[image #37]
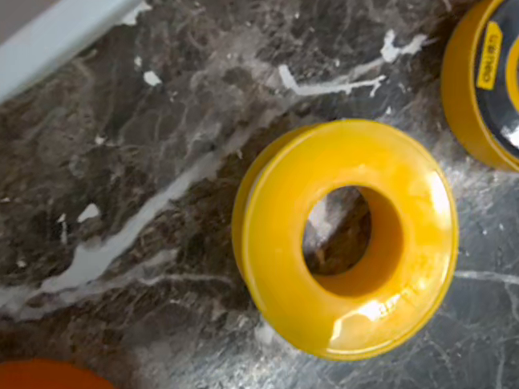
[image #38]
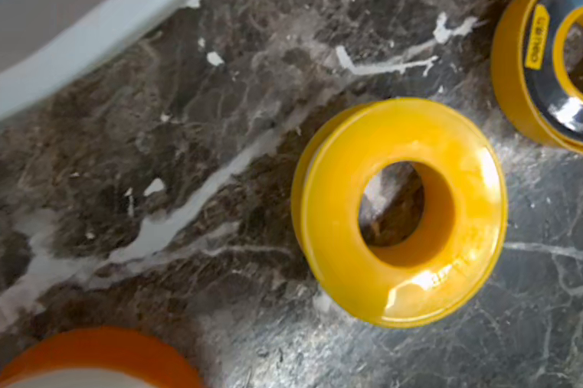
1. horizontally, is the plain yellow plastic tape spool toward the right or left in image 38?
right
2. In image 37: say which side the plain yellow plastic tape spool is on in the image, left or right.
right
